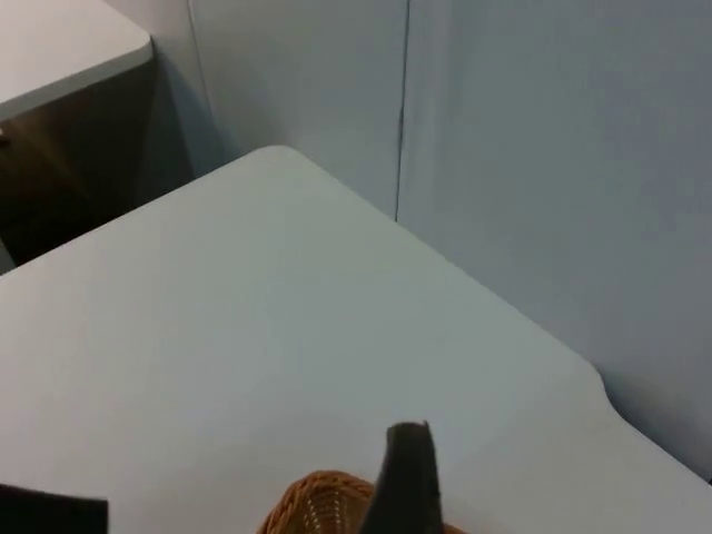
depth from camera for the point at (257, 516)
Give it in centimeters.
Approximately 54 centimeters.
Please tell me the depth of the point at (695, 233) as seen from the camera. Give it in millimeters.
The depth is 483 millimeters.
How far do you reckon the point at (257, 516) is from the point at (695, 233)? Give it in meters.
Just about 0.39 meters.
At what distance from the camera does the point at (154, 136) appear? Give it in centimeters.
Somewhere near 125 centimeters.
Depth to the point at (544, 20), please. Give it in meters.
Somewhere near 0.48 meters.
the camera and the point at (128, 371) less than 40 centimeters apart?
no
